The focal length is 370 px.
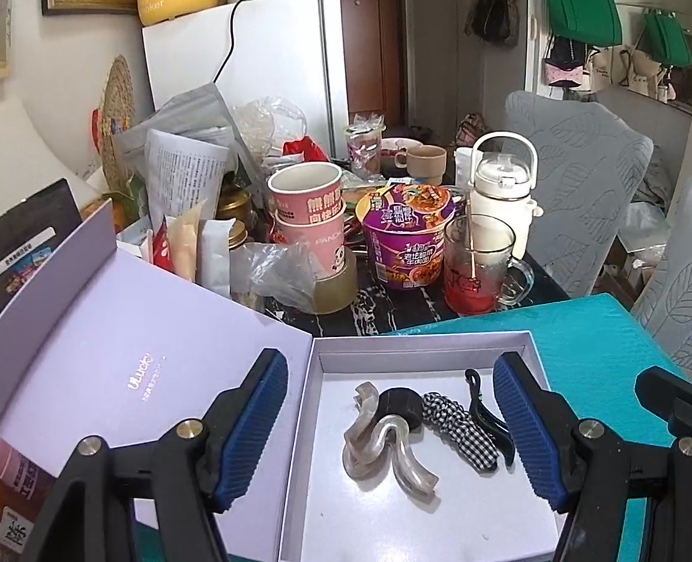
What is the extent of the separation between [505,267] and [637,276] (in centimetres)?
134.8

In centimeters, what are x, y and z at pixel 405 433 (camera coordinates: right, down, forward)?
(4.7, 12.8, 28.8)

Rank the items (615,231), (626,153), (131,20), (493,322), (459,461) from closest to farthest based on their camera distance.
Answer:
(459,461), (493,322), (626,153), (615,231), (131,20)

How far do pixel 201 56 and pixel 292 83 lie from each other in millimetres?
242

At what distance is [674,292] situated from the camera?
14.87 inches

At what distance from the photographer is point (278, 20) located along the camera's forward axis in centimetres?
70.0

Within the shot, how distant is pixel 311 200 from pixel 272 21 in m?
0.62

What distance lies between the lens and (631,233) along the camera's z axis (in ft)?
4.11

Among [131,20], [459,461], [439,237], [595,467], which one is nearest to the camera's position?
[595,467]

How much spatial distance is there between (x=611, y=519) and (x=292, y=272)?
363 millimetres

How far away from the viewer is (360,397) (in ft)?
1.15

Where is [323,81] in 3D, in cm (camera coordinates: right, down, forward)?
(-6.7, -49.3, 82.2)

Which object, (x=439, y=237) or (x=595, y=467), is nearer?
(x=595, y=467)

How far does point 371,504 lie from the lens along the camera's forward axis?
272 mm

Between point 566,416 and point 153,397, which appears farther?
point 153,397

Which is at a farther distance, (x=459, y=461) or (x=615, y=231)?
(x=615, y=231)

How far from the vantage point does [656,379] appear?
9.7 centimetres

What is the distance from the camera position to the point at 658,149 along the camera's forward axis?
1.33 meters

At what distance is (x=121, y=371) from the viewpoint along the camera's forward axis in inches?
9.45

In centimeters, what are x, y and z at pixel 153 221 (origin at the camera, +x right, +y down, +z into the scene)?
(-28.6, -8.2, 48.8)

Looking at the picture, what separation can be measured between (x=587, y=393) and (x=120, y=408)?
0.43 m

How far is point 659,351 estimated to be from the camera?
0.32 m

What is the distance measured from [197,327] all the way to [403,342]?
19.3 centimetres
